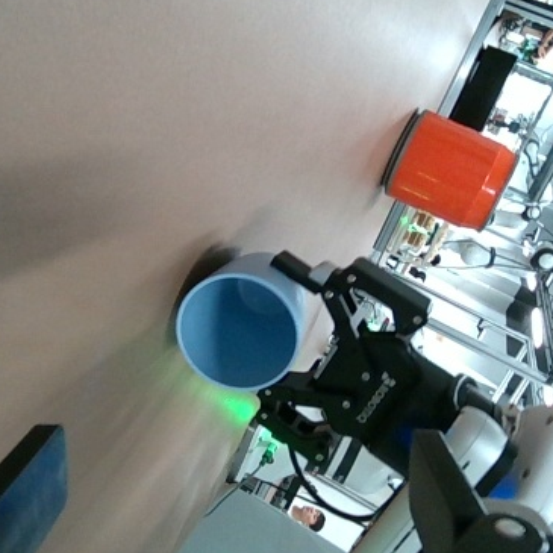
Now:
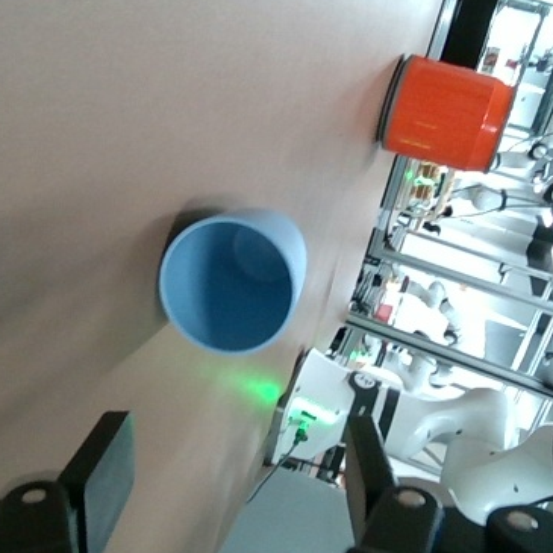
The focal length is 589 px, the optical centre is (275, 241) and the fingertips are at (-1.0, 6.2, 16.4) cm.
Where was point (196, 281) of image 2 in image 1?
[207, 321]
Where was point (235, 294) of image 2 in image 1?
[236, 328]
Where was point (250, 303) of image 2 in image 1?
[249, 339]
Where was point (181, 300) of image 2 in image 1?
[193, 339]
